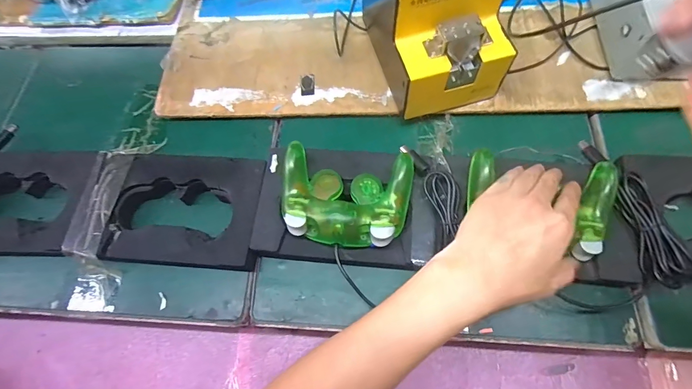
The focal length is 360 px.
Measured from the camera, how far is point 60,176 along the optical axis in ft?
1.43

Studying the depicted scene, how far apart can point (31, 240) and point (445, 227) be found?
46.7cm

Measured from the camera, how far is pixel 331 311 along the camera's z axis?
379 millimetres

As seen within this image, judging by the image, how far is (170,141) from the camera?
1.586 feet

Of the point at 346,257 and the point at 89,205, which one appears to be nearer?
the point at 346,257

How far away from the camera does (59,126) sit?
1.608 ft

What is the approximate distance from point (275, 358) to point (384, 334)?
23.4 centimetres

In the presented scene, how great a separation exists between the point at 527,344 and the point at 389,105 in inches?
12.38

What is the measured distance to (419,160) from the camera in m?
0.39

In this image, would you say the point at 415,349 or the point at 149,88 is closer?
the point at 415,349

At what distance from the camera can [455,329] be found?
0.902 feet

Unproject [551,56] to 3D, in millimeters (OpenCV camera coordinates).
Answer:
(278, -187, 481)

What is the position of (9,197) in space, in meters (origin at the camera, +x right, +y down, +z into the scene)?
(-0.419, 0.004, 0.443)

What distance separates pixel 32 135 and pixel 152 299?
29.0 centimetres

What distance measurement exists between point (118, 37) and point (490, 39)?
0.56 metres

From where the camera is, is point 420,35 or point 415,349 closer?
point 415,349

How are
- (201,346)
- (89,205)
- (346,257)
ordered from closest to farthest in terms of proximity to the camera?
(346,257) < (89,205) < (201,346)

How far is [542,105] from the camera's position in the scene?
1.484 feet

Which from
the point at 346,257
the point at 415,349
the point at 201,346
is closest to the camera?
the point at 415,349

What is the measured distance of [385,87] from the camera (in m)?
0.47

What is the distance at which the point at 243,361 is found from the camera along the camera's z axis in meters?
0.45

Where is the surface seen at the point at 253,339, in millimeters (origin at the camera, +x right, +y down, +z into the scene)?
(-118, 184, 453)

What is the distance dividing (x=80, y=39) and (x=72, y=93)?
4.05 inches
